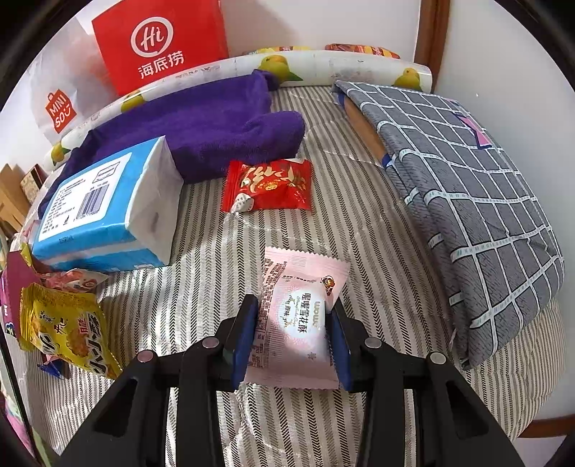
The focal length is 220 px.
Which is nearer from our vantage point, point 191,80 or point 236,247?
point 236,247

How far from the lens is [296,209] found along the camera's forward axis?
167 mm

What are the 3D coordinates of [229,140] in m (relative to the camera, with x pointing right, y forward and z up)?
(-0.051, 0.159, 0.083)

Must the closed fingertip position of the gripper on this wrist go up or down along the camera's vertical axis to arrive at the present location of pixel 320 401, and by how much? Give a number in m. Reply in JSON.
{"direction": "down", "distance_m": 0.050}

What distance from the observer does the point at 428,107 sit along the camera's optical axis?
0.215 m

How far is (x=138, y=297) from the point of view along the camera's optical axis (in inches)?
5.16

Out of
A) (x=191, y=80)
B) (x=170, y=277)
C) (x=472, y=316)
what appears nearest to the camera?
(x=472, y=316)

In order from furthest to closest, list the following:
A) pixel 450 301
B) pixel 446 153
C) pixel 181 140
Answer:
pixel 181 140
pixel 446 153
pixel 450 301

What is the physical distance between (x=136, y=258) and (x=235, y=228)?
7.7 cm

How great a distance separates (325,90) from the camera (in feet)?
0.979

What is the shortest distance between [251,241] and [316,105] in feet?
0.772

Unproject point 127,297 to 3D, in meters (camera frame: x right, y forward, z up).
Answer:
(-0.125, 0.131, -0.040)

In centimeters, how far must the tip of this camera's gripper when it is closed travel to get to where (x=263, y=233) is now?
5.7

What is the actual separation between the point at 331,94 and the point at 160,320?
1.191 ft

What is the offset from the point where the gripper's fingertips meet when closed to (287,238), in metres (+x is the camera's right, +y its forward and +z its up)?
(-0.004, 0.025, 0.041)

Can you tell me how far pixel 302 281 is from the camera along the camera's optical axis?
0.118m

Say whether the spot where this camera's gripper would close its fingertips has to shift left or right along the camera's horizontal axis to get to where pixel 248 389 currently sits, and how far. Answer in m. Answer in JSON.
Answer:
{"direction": "left", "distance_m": 0.026}

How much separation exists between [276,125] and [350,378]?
0.172 metres

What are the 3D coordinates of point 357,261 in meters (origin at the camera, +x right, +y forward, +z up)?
(0.044, 0.143, -0.011)

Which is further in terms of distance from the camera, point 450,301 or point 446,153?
point 446,153

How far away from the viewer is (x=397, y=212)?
16.4 cm

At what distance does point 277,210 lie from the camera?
16.8 centimetres

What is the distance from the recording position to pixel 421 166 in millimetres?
136

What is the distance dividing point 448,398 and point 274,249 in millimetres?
118

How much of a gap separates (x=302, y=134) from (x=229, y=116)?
0.137 metres

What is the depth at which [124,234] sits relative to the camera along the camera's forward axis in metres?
0.101

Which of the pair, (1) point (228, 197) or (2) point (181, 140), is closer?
(1) point (228, 197)
